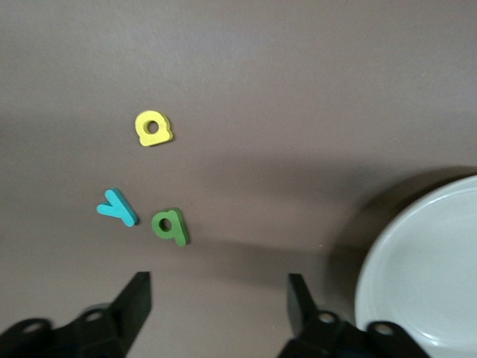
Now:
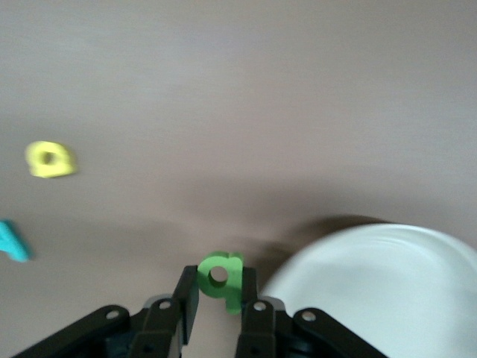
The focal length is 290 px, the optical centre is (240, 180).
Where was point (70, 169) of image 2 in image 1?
[171, 137]
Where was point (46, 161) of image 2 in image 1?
[150, 129]
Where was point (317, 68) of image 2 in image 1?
[422, 12]
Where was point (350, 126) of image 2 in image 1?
[458, 72]
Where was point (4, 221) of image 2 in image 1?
[113, 189]
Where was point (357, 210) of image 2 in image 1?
[462, 163]
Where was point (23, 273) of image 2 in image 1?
[131, 237]
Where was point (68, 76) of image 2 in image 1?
[166, 45]
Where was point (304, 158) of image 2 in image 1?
[405, 111]
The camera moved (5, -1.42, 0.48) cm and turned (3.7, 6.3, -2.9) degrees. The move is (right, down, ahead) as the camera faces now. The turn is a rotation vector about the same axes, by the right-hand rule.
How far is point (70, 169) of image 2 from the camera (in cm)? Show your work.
In image 1: (171, 137)
Lens distortion: small
Corrected for the turn = (171, 137) rotated by (-3.7, -6.3, 2.9) degrees = (139, 151)
Shift in x = 139 - 70 = 69 px
Pixels from centre = 139 - 240 = -101 px
Depth = (focal length * move right - pixels from centre * move ahead) / shift = (290 * 5 - (-101) * 0.48) / 69 = (1450 - (-48.48)) / 69 = 1498.48 / 69 = 21.7 cm
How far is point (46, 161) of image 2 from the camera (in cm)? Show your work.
In image 1: (150, 129)
Lens distortion: small
Corrected for the turn = (150, 129) rotated by (-3.7, -6.3, 2.9) degrees = (117, 141)
Shift in x = 117 - 46 = 71 px
Pixels from centre = 117 - 240 = -123 px
Depth = (focal length * move right - pixels from centre * move ahead) / shift = (290 * 5 - (-123) * 0.48) / 71 = (1450 - (-59.04)) / 71 = 1509.04 / 71 = 21.3 cm
